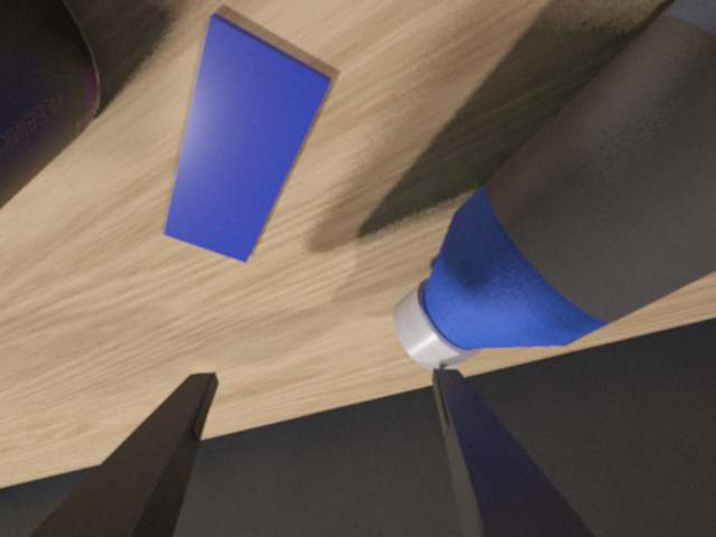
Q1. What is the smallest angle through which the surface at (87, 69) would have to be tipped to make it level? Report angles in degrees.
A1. 90

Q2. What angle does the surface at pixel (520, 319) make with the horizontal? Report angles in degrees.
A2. 22

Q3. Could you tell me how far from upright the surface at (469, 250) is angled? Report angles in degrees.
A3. 18

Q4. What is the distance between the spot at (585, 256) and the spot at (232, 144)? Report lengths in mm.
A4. 92

